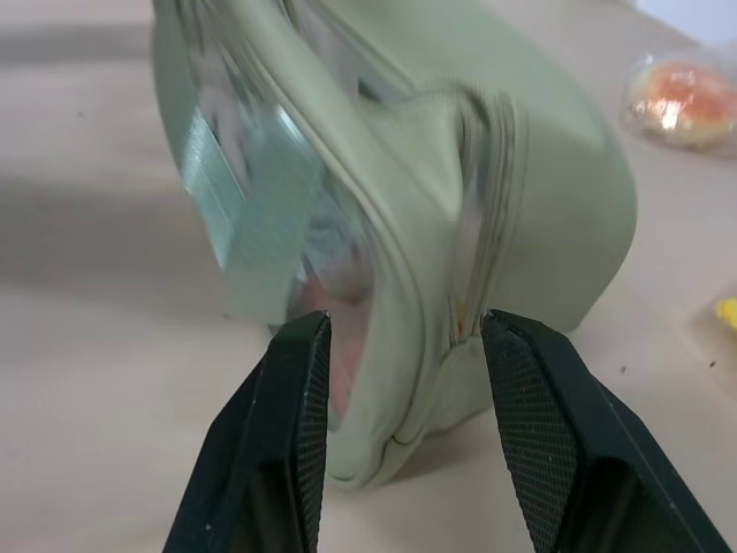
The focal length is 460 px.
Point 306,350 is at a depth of 0.08 m.
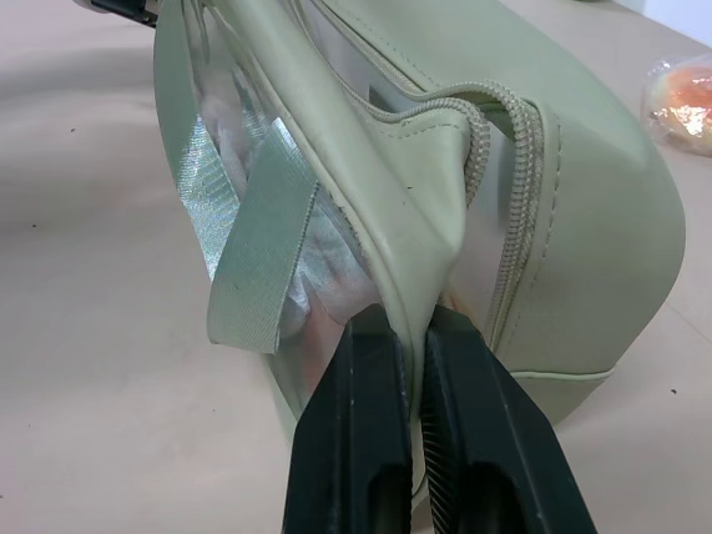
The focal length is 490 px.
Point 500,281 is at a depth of 0.10 m.
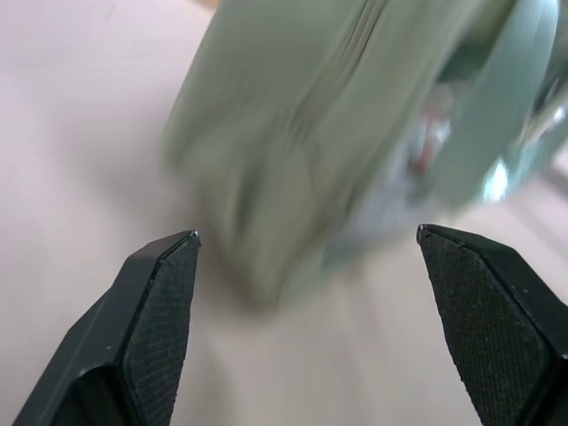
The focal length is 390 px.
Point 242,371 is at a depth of 0.14 m.
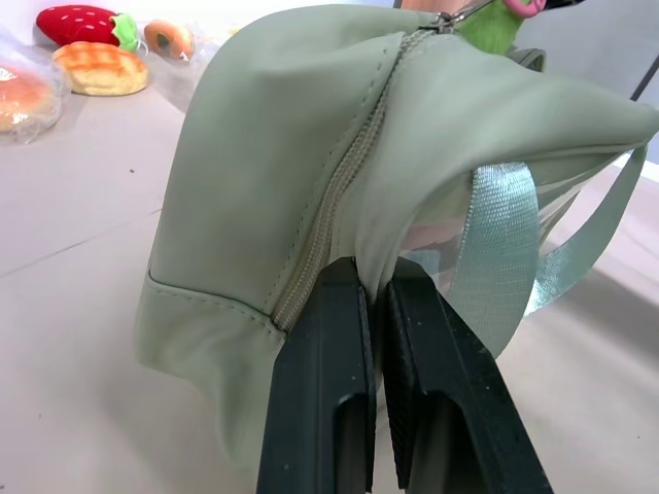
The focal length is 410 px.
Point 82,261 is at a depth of 0.24 m.
